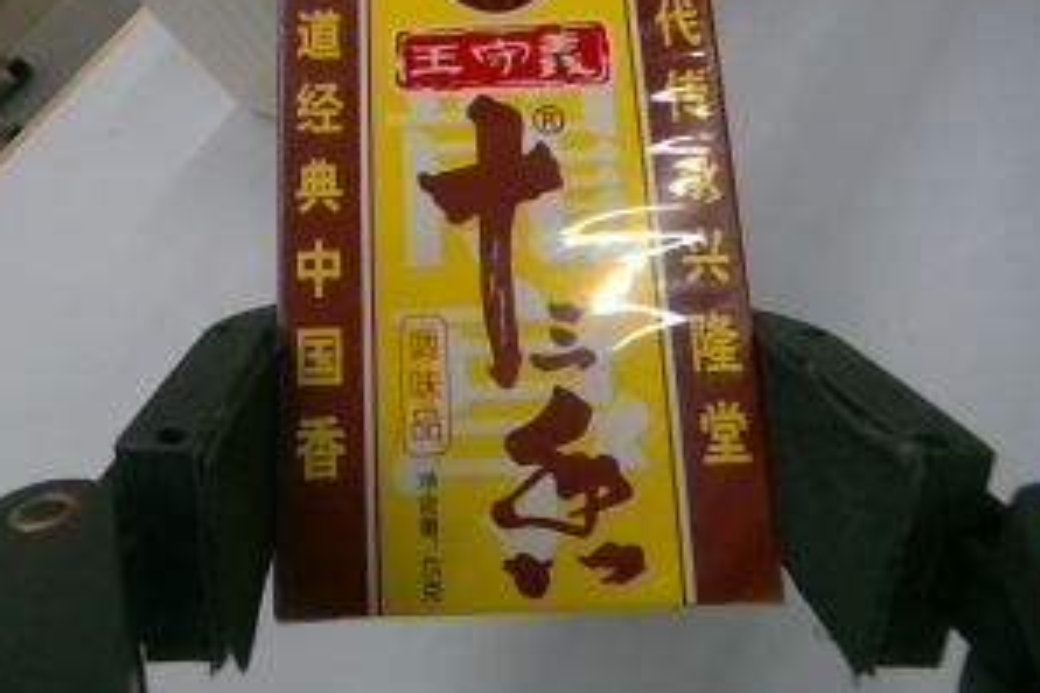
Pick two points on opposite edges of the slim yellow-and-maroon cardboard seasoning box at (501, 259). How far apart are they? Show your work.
True span ≈ 5.1 cm
Endpoints: (281, 259), (740, 259)
Apparent span = 740 − 281 = 459 px
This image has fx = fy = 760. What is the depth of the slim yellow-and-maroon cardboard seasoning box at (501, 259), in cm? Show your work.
Distance = focal length × true span ÷ apparent span = 760 × 5.1 ÷ 459 = 8.4 cm
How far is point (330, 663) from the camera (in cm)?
17.6
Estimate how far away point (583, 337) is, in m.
0.082
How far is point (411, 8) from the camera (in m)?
0.091
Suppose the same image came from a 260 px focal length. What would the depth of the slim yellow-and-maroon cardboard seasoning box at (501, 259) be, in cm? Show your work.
Distance = focal length × true span ÷ apparent span = 260 × 5.1 ÷ 459 = 2.9 cm
